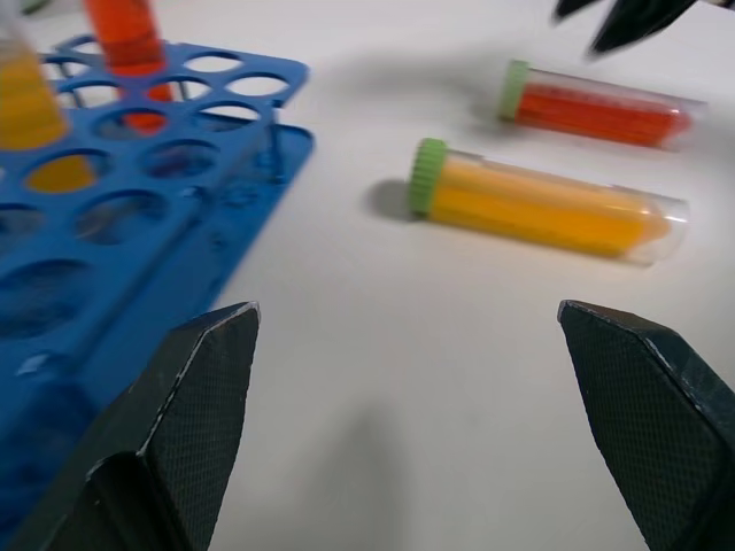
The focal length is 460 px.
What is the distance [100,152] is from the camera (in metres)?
0.171

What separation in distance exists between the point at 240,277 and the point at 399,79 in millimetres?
204

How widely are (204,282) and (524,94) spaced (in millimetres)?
215

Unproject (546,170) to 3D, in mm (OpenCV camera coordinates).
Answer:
(97, -58, 249)

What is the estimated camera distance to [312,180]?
235 millimetres

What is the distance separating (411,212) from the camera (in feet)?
0.719

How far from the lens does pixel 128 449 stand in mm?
55

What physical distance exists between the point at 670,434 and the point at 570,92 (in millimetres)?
254

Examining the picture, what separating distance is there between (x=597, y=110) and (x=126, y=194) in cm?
25.3

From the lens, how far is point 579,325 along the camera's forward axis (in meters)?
0.094

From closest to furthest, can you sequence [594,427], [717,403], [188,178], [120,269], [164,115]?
[717,403] < [594,427] < [120,269] < [188,178] < [164,115]

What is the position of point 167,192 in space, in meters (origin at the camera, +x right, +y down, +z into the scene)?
(-0.067, -0.029, 0.153)

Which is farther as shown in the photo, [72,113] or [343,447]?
[72,113]

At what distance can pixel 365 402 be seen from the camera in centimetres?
14.9

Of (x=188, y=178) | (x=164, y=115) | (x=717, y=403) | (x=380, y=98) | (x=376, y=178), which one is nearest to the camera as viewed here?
(x=717, y=403)

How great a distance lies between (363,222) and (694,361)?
0.159 meters

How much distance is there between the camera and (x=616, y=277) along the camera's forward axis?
19.4 cm

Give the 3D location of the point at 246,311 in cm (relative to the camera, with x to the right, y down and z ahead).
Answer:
(-2.5, 0.7, 9.5)

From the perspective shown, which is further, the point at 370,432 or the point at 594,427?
the point at 370,432

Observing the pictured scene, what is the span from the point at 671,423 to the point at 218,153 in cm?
16.2

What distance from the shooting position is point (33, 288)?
132 millimetres

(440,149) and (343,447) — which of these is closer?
(343,447)

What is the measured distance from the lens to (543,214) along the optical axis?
19.7 centimetres
